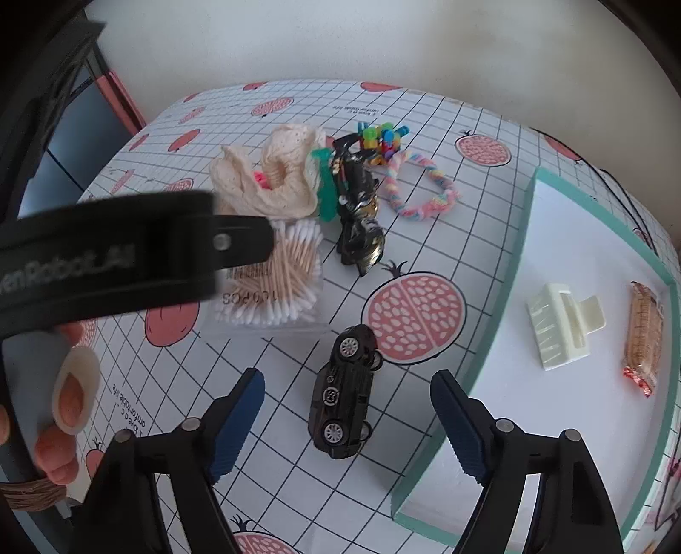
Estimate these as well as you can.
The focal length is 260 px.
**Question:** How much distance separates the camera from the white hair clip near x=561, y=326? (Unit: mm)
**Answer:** Roughly 115 mm.

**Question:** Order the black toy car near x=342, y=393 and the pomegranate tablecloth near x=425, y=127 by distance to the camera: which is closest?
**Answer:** The black toy car is closest.

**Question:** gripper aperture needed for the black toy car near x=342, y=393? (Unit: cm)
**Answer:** Around 3 cm across.

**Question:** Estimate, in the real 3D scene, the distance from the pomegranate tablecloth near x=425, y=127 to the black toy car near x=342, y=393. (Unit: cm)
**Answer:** Roughly 30 cm in a straight line.

